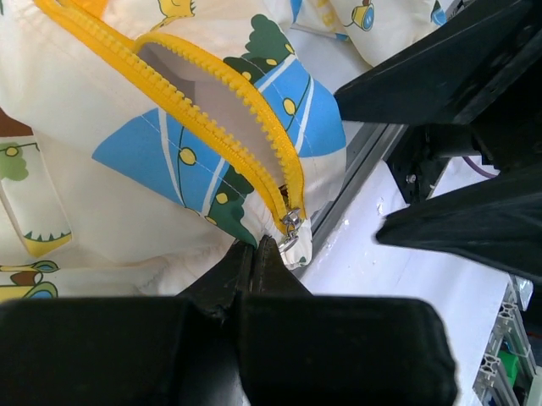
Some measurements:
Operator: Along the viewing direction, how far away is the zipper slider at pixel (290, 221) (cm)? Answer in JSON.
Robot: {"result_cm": 14.6}
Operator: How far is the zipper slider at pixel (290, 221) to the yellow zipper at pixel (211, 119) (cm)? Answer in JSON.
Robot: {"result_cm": 5.5}
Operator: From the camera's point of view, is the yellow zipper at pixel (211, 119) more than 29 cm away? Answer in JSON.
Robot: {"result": false}
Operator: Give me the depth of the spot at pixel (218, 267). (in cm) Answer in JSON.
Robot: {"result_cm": 10.2}
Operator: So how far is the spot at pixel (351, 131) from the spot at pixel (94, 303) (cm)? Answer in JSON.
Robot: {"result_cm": 33.7}
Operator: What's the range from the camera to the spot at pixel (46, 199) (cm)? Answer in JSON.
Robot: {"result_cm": 19.2}
